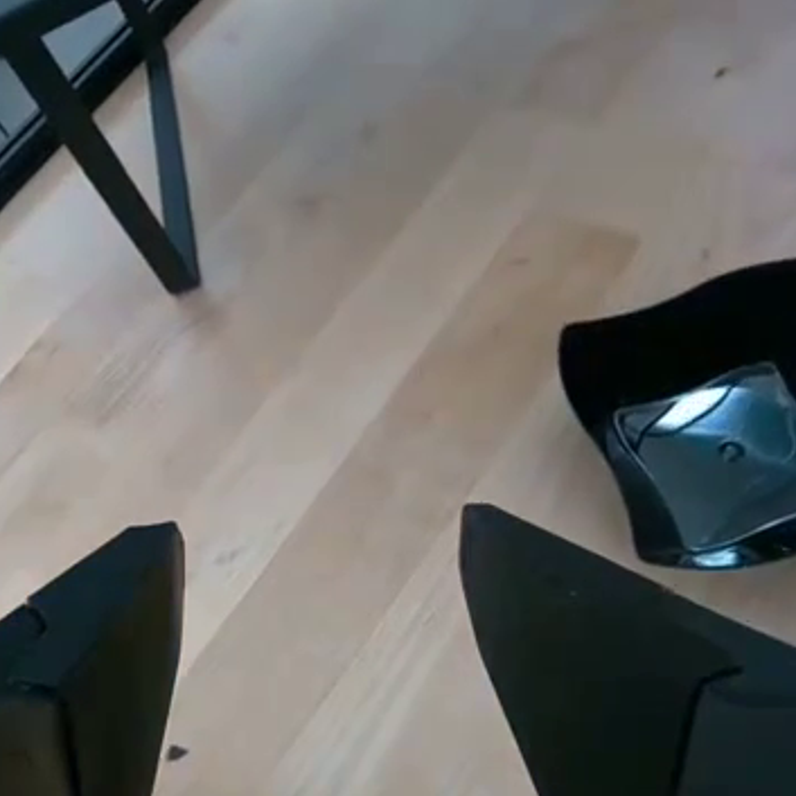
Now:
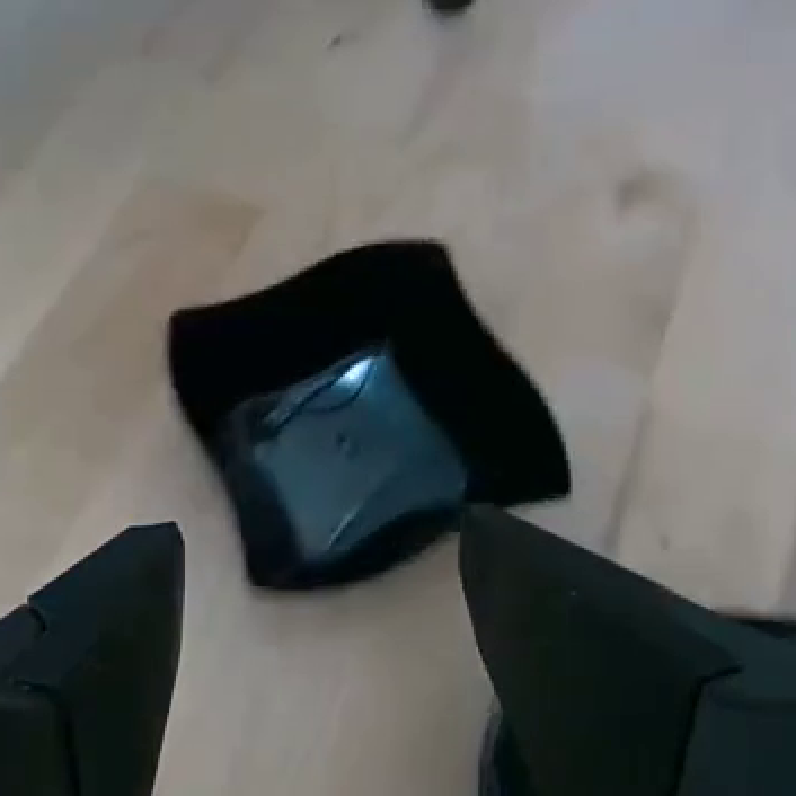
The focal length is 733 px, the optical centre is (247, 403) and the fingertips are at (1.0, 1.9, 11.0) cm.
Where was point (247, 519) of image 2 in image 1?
[631, 507]
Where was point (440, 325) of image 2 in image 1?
out of view
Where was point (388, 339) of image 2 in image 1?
[776, 356]
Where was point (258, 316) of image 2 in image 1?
[639, 331]
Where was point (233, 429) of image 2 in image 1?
[616, 429]
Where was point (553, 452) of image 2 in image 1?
out of view
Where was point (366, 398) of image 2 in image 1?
[750, 410]
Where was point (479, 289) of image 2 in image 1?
out of view
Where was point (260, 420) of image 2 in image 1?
[641, 424]
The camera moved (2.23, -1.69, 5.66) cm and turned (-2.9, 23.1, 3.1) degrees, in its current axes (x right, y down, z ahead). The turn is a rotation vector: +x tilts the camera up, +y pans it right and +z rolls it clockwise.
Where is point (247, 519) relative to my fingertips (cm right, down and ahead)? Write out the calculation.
Same point in image 1: (631, 507)
Lens distortion: small
With the camera's turn undone = (631, 507) rotated by (2.9, -23.1, -3.1) degrees = (308, 448)
Parallax in y = 448 - 519 = -71 px
Pixels from centre = 448 - 403 = 45 px
Depth = (focal length * move down - pixels from centre * move ahead) / parallax = (733 * (-1.69) - 45 * 5.66) / (-71) = (-1238.77 - 254.7) / (-71) = -1493.47 / (-71) = 21.0 cm
Right of the camera = (x - centre x) * depth / focal length = (247 - 247) * 21.0 / 733 = 0.0 cm
Down from the camera = (y - centre y) * depth / focal length = (519 - 403) * 21.0 / 733 = 3.3 cm
Offset = (right, down, depth) - fingertips = (0.0, 3.3, 21.0) - (1.0, 1.9, 11.0) = (-1.0, 1.4, 10.0) cm
Would closing now pinch that exact spot? no
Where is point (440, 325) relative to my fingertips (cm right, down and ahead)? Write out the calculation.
Same point in image 1: out of view, so can't triangulate
Depth: about 21.7 cm
Right of the camera = (x - centre x) * depth / focal length = (440 - 247) * 21.7 / 733 = 5.7 cm
Down from the camera = (y - centre y) * depth / focal length = (325 - 403) * 21.7 / 733 = -2.3 cm
Offset = (right, down, depth) - fingertips = (5.7, -2.3, 21.7) - (1.0, 1.9, 11.0) = (4.7, -4.2, 10.7) cm
Would closing now pinch that exact spot? no
